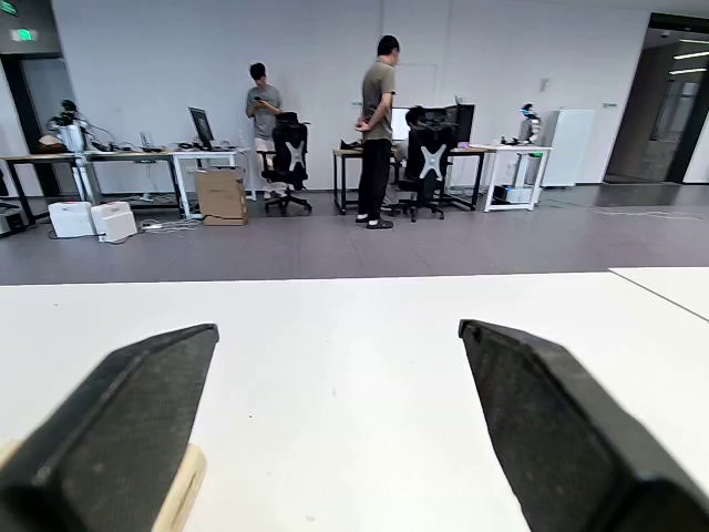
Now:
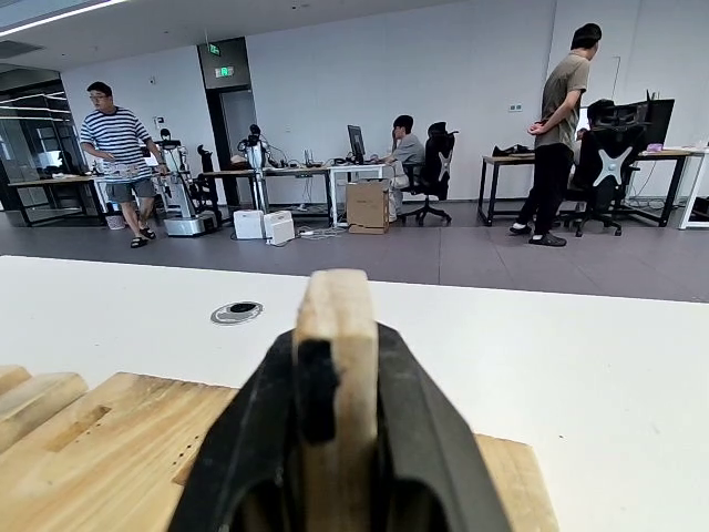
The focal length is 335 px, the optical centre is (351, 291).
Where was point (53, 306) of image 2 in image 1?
out of view
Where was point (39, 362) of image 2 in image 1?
out of view
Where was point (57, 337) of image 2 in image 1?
out of view
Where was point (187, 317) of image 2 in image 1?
out of view
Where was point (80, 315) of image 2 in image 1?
out of view
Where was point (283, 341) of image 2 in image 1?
on the gripper
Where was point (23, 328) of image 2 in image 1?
out of view
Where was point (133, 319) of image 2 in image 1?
out of view
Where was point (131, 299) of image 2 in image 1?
out of view
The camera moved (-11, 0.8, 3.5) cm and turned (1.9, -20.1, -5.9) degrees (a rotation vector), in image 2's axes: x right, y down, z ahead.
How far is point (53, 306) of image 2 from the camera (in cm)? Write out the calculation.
In image 1: out of view, so can't triangulate
Depth by eye ≈ 40.6 cm
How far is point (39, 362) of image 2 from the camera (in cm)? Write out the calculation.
In image 1: out of view, so can't triangulate
Depth by eye ≈ 29.8 cm
